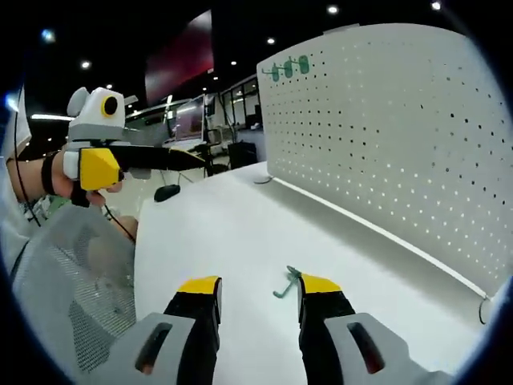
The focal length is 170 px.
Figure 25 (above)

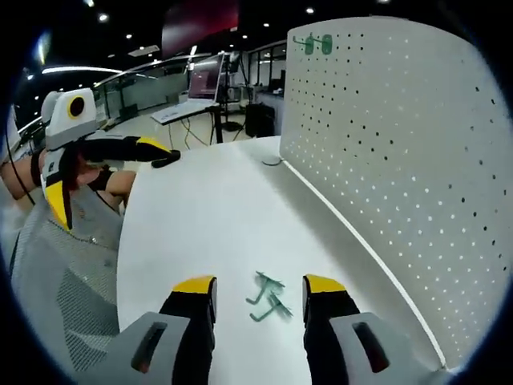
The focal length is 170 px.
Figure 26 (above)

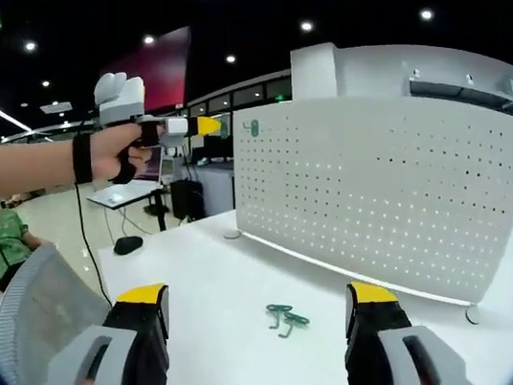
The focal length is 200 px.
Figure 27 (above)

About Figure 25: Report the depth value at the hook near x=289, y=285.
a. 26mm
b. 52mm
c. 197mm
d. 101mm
c
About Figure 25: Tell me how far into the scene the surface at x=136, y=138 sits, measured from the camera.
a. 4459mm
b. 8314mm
a
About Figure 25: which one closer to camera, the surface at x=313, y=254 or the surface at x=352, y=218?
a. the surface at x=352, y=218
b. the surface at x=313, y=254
b
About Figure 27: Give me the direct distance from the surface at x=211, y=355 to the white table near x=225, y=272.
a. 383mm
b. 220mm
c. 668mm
b
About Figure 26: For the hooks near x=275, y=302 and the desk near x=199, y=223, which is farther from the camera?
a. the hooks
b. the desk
b
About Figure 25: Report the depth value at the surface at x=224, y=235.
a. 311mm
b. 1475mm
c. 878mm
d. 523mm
a
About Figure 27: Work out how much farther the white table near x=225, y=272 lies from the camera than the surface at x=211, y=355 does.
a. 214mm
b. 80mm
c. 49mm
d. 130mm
a
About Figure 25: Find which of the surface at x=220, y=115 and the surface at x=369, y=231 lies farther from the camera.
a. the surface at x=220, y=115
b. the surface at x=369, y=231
a
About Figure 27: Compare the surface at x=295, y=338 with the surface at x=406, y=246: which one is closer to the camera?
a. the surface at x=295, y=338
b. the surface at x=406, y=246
a
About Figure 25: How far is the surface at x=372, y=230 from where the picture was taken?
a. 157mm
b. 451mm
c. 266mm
c
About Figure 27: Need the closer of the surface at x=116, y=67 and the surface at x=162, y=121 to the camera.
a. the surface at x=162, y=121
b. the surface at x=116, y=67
a
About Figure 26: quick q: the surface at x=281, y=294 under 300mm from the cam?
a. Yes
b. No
a
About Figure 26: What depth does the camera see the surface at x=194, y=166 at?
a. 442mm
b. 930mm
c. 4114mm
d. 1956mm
a
